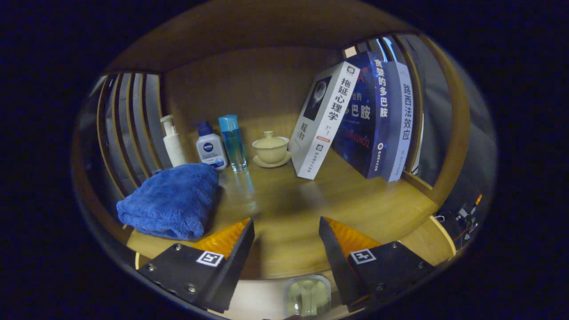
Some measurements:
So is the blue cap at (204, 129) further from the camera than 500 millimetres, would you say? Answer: No.
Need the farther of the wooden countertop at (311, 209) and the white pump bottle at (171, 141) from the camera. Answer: The white pump bottle.
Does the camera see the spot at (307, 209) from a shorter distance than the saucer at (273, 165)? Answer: Yes.
